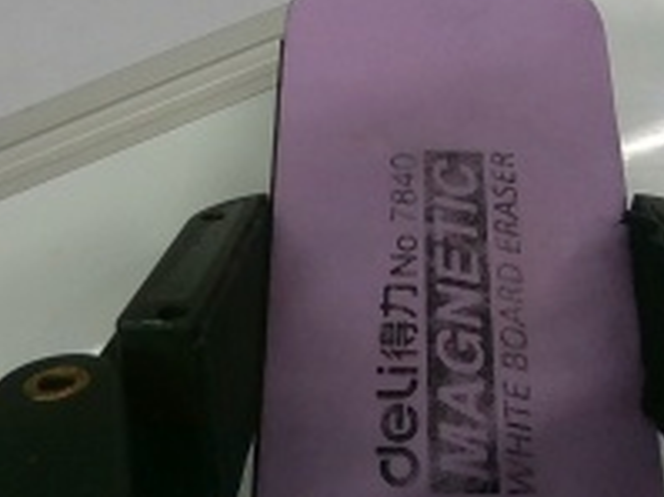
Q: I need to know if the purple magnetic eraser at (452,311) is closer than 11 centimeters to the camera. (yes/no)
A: yes
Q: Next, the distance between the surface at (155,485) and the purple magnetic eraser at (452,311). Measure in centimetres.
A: 4 centimeters
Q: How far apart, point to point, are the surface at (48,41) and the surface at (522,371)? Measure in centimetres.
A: 14 centimeters
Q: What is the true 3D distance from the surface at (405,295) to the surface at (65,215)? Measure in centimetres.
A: 9 centimeters
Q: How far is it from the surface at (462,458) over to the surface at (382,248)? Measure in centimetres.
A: 3 centimeters
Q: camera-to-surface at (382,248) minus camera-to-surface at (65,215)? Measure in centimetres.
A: -6 centimeters
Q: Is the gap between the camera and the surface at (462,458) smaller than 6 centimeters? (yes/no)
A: no
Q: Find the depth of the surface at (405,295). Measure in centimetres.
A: 9 centimeters
